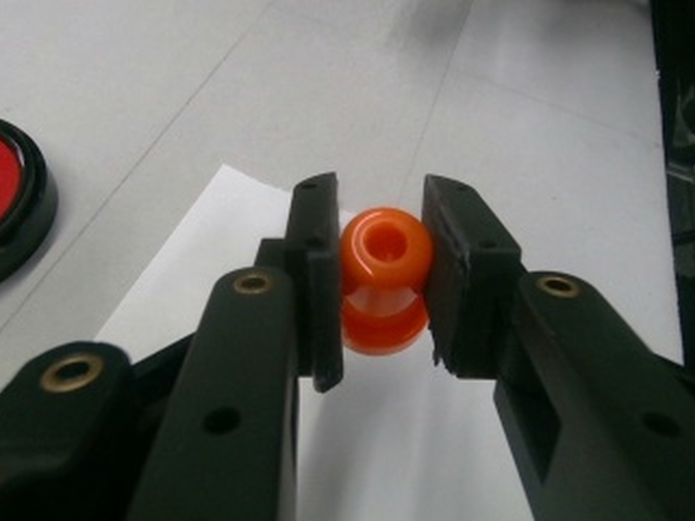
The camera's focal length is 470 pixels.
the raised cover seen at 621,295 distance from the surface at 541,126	can't see any raised cover
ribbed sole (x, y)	ribbed sole not found
